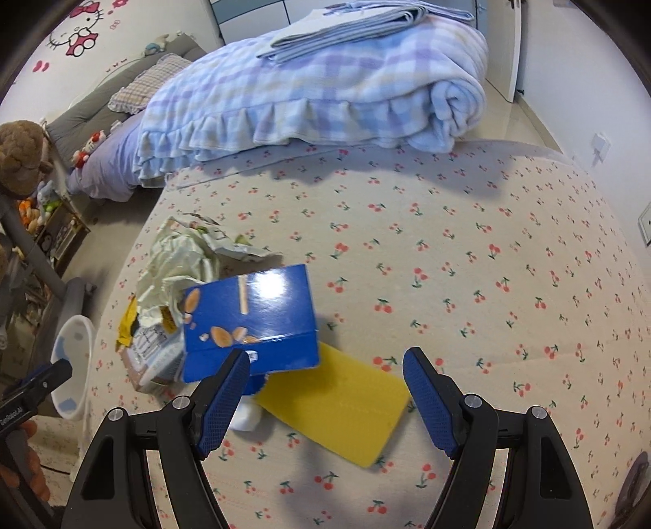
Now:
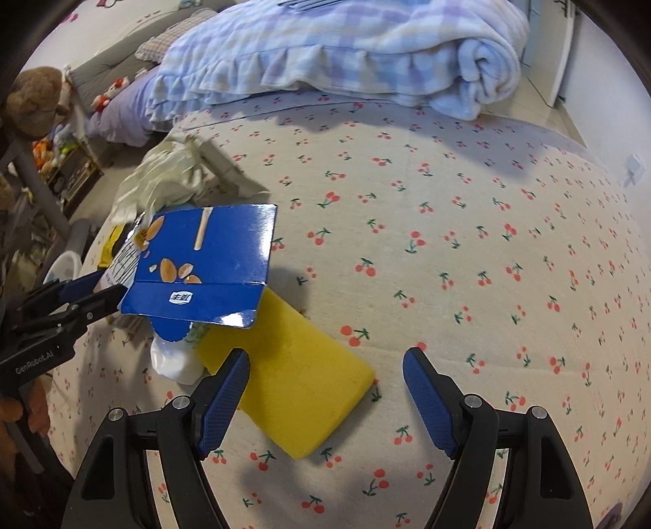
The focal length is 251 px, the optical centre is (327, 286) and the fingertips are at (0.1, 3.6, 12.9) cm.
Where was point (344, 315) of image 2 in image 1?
[373, 348]
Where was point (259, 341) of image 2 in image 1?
[313, 378]
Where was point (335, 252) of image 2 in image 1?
[355, 297]
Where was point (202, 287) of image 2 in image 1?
[261, 344]
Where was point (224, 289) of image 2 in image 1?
[282, 342]
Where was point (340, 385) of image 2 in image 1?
[382, 405]
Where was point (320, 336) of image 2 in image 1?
[358, 368]
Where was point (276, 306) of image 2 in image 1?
[323, 349]
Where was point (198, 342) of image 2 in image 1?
[258, 391]
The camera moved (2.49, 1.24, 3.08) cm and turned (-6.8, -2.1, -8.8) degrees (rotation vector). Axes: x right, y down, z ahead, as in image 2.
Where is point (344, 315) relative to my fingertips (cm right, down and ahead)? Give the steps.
In image 1: (373, 348)
Lens distortion: small
Without the rotation = (373, 348) rotated by (6.8, 2.1, 8.8) degrees = (374, 324)
Shift in x = 374 - 344 = 30 px
Pixels from centre = 374 - 327 = 47 px
Depth = (focal length × move right - pixels from centre × move ahead) / shift = (251 × 2.49 - 47 × 3.08) / 30 = (624.99 - 144.76) / 30 = 480.23 / 30 = 16.0 cm
Right of the camera = (x - centre x) × depth / focal length = (344 - 327) × 16.0 / 251 = 1.1 cm
Down from the camera = (y - centre y) × depth / focal length = (315 - 286) × 16.0 / 251 = 1.8 cm
Offset = (right, down, depth) - fingertips = (1.1, 1.8, 16.0) - (0.1, 3.6, 12.9) = (1.0, -1.8, 3.1) cm
Between the fingers? no
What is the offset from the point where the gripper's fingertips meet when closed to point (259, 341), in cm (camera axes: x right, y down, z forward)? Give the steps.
In image 1: (313, 378)
Lens distortion: small
Without the rotation = (313, 378) rotated by (6.8, 2.1, 8.8) degrees = (311, 343)
Shift in x = 311 - 259 = 52 px
Pixels from centre = 311 - 327 = -16 px
Depth = (focal length × move right - pixels from centre × move ahead) / shift = (251 × 2.49 - (-16) × 3.08) / 52 = (624.99 - (-49.28)) / 52 = 674.27 / 52 = 13.0 cm
Right of the camera ≈ -3.7 cm
Down from the camera ≈ 3.0 cm
Offset = (right, down, depth) - fingertips = (-3.7, 3.0, 13.0) - (0.1, 3.6, 12.9) = (-3.8, -0.6, 0.1) cm
Between the fingers? maybe
